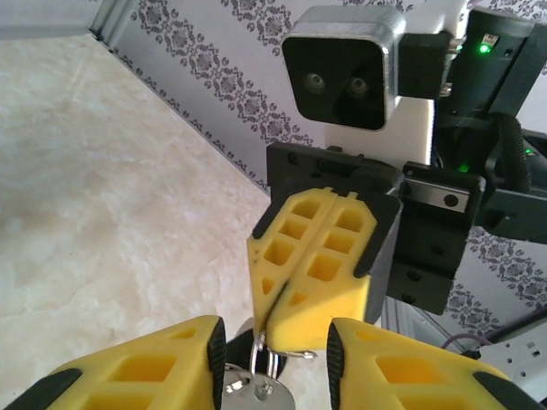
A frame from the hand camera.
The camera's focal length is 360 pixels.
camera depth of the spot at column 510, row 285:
72.3 cm
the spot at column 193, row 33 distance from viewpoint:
64.0 cm
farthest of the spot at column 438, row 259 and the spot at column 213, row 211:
the spot at column 213, row 211
